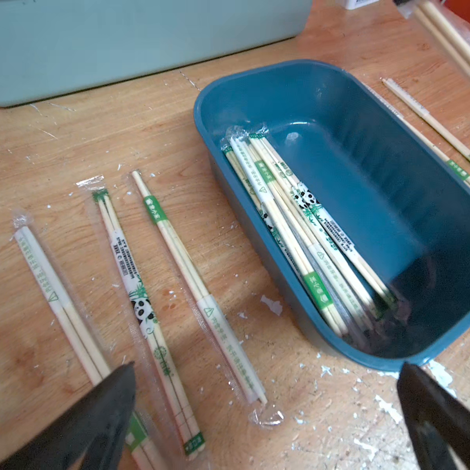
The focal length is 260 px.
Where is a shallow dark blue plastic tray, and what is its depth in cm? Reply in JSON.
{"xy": [425, 232], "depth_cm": 23.9}
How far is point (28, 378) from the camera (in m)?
0.17
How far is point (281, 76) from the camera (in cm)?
25.5
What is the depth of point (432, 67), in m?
0.40
